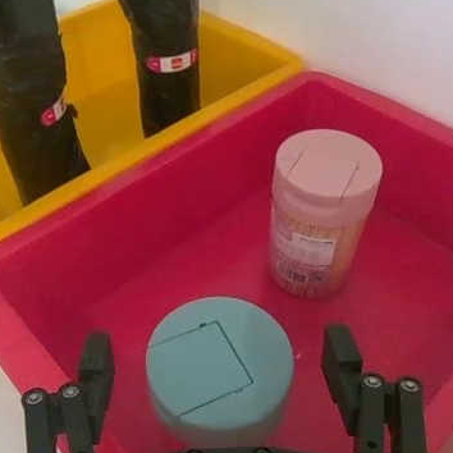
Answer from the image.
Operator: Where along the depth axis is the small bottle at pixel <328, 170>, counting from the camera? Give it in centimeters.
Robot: 22.6 centimeters
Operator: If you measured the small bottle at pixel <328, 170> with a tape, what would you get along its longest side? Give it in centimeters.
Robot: 8.8 centimeters
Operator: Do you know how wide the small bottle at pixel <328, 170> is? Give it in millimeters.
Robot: 43 millimeters
